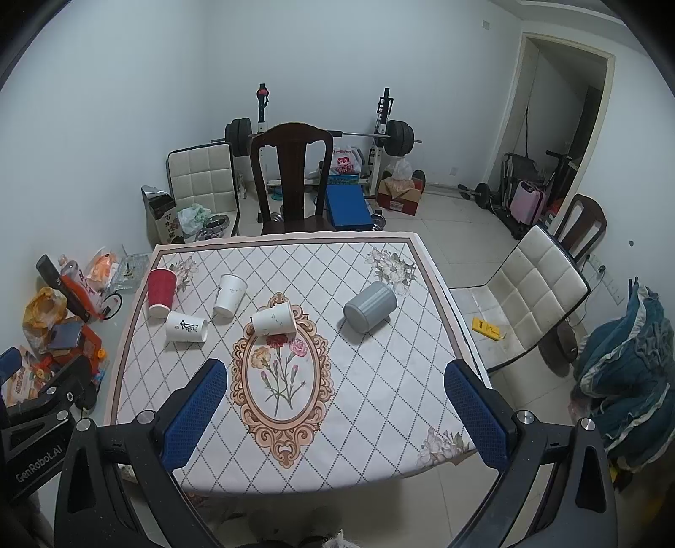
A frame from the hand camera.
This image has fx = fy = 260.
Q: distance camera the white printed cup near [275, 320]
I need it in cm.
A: 52.7 cm.
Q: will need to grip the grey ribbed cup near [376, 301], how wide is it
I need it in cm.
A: I'd put it at 7.6 cm.
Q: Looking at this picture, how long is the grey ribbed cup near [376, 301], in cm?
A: Looks like 12.0 cm.
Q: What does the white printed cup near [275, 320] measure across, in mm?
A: Around 57 mm across.
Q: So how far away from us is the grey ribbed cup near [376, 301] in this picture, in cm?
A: About 55.6 cm from the camera.
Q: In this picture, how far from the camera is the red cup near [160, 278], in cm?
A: 55.3 cm from the camera.
